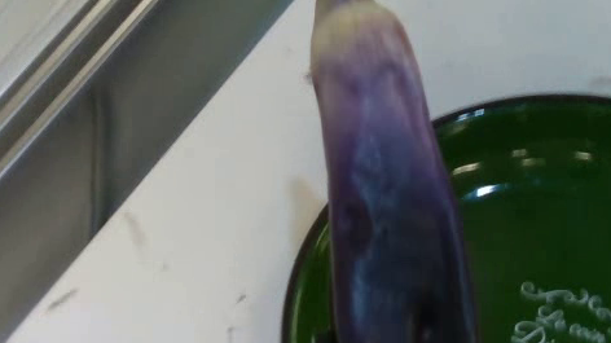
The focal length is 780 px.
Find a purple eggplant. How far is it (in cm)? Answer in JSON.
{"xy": [401, 286], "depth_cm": 15.2}
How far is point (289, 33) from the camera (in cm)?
44.3
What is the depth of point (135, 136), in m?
0.748
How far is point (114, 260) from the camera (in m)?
0.419
